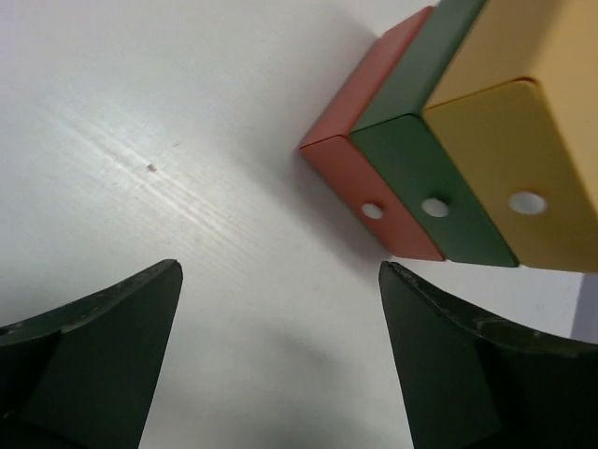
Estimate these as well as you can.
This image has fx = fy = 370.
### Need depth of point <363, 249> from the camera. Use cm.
The depth is 42.4 cm.

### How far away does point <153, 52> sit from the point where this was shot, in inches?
Around 11.7 in.

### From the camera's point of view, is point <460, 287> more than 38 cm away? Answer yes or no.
yes

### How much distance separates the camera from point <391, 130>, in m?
Close to 0.273 m.

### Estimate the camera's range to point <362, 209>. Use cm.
Estimated at 38.5 cm.

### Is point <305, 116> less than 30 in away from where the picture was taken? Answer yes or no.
yes

